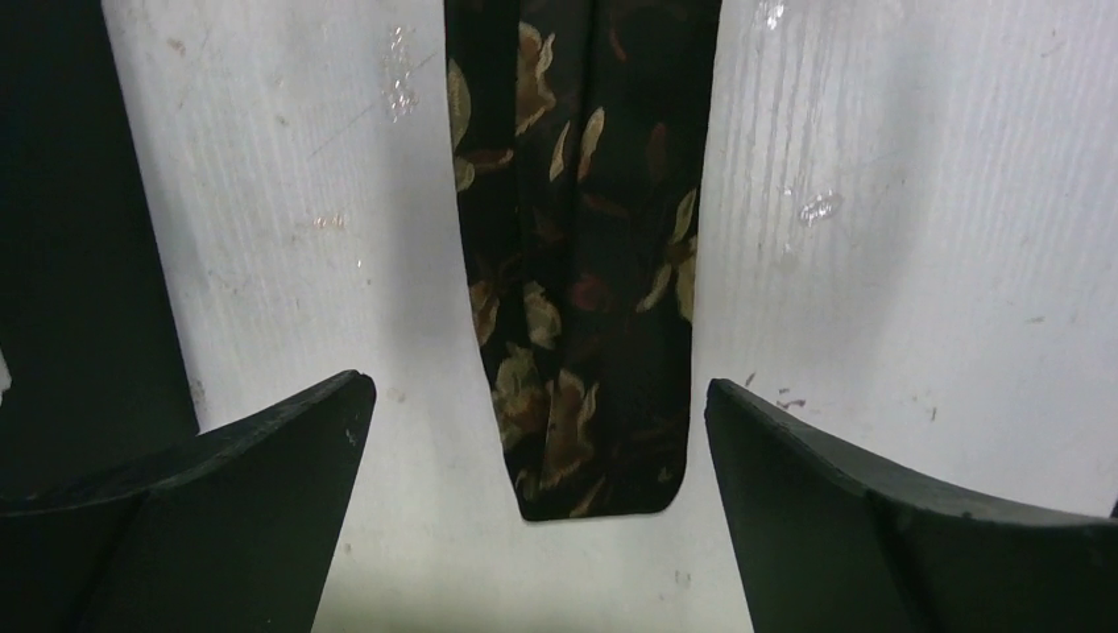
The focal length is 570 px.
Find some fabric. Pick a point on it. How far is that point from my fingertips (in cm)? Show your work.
Where the fingertips would meet: at (536, 388), depth ≈ 14.9 cm
Fabric: at (576, 73), depth ≈ 14.7 cm
Ahead = object depth - fingertip depth = 14.7 - 14.9 = -0.2 cm
Right of the fingertips ≈ 1.0 cm
Down from the fingertips ≈ -8.2 cm
Total distance = √(ahead² + right² + down²) = √((-0.2)² + 1.0² + (-8.2)²) = 8.3 cm
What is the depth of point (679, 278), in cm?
14.2
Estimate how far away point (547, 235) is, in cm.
16.1
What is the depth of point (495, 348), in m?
0.167
